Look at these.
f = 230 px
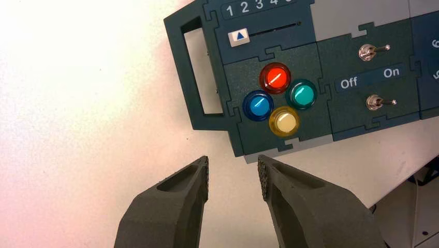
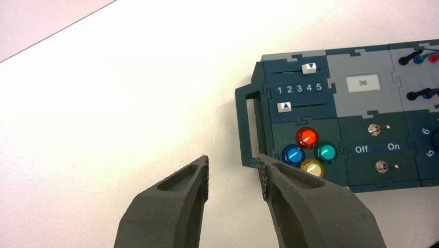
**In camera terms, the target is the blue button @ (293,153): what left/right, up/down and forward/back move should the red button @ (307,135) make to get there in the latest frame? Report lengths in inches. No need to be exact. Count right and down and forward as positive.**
-1, 1, 0

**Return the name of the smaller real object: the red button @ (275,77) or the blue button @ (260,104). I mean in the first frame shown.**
blue button

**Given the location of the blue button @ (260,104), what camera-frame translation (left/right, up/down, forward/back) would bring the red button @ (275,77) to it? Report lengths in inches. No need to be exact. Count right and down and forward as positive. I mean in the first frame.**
-1, 1, 0

